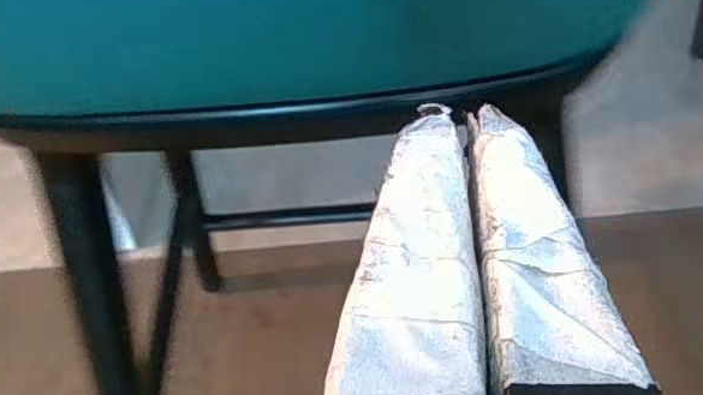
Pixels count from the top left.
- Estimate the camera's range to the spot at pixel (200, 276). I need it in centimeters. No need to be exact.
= 97
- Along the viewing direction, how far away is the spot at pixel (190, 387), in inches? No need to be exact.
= 35
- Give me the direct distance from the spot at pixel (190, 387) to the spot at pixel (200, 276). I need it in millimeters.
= 139
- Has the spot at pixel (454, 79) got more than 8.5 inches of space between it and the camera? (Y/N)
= Y
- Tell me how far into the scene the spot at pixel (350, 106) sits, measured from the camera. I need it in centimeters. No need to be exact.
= 34
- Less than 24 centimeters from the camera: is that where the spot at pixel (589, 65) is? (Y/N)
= N
